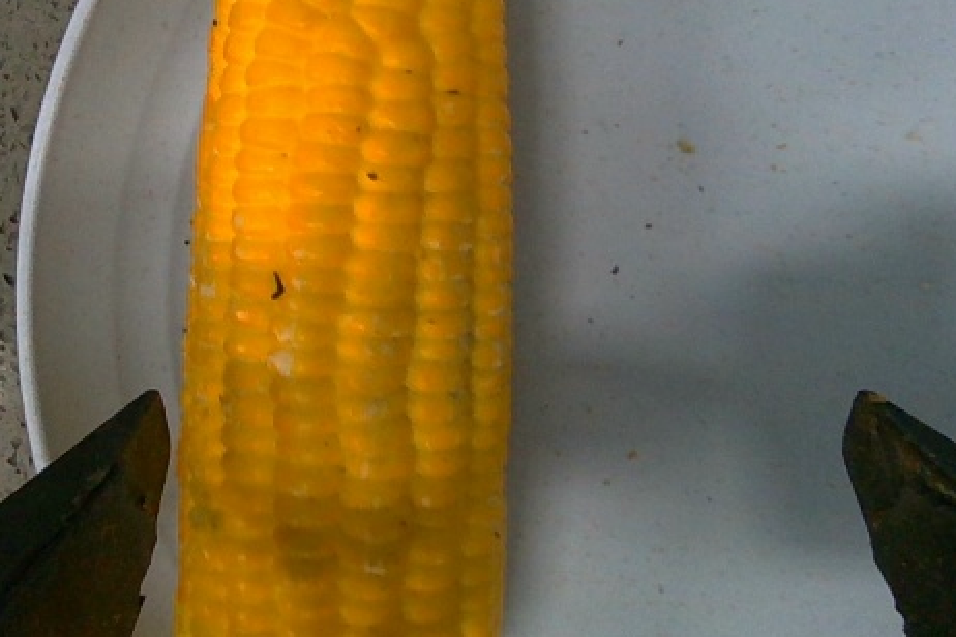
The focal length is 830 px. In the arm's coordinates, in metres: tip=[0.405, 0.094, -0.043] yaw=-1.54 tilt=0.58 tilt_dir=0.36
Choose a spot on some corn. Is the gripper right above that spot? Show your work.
Corn: at (346, 352)
Spot straight below the gripper: (494, 400)
Offset right in the image ≈ -0.018 m
Offset up in the image ≈ 0.008 m
Image right, in the arm's axes = (cos(yaw), sin(yaw)) = (cos(-1.54), sin(-1.54)) = (0.031, -1.000)
Image up, in the arm's axes = (-sin(yaw), cos(yaw)) = (1.000, 0.031)
Move = offset right × image right + offset up × image up = -0.018 × (0.031, -1.000) + 0.008 × (1.000, 0.031) = (0.007, 0.018) m
Target = tip + move = (0.405, 0.094) + (0.007, 0.018) = (0.412, 0.112) m
Distance to move = √(0.007² + 0.018²) = 0.019 m
Lined up (within 0.02 m)? 0.019 < 0.02, so yes
